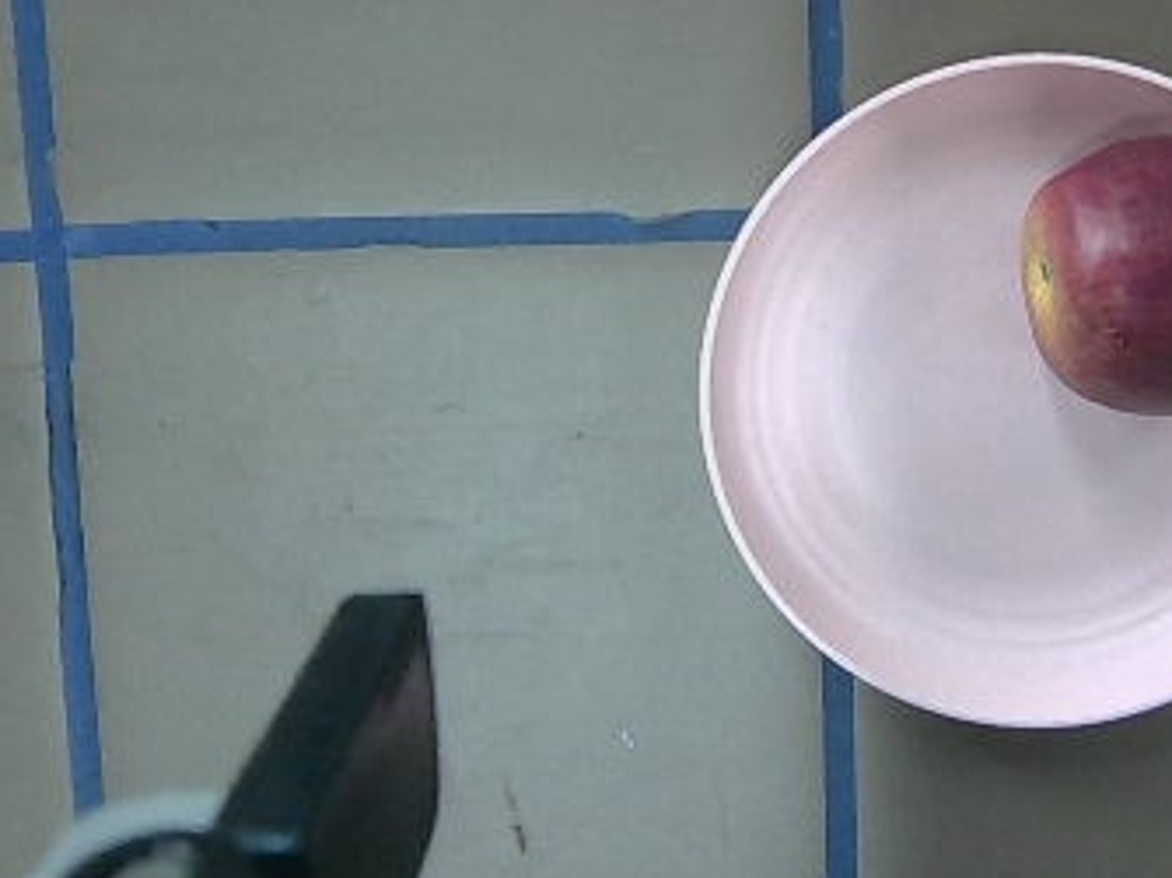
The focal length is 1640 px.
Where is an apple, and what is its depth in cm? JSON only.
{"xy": [1166, 246], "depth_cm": 41.8}
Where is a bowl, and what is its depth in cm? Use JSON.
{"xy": [1009, 550], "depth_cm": 50.2}
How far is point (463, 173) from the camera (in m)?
0.499
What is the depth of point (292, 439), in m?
0.508
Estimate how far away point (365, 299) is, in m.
0.504
